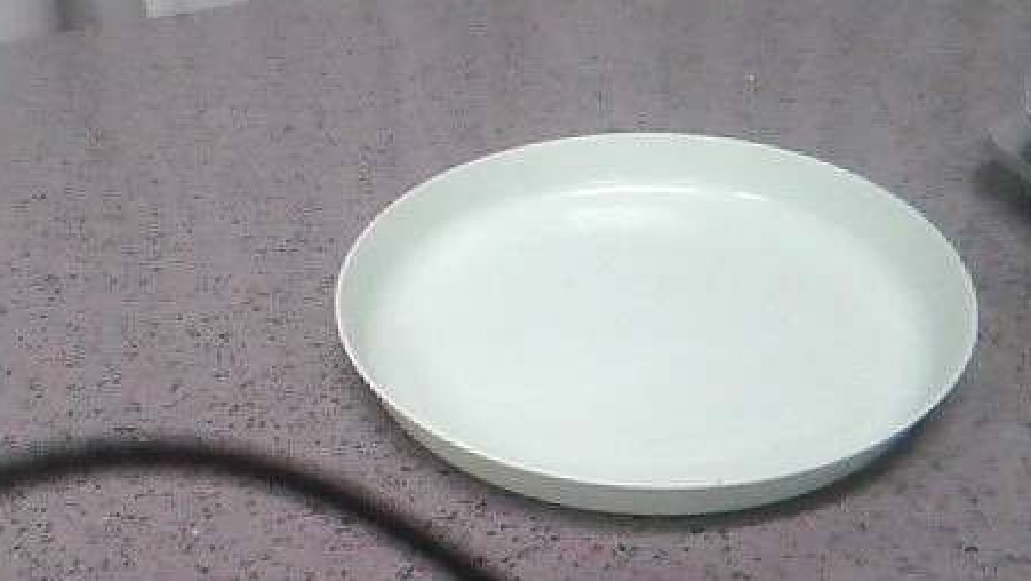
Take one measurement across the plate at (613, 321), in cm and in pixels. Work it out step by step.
Physical size ≈ 17.7 cm
Edge pixels: (339, 323), (974, 323)
Apparent size = 974 - 339 = 635 px
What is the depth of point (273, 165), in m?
0.460
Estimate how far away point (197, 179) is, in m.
0.457
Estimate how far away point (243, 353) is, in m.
0.362
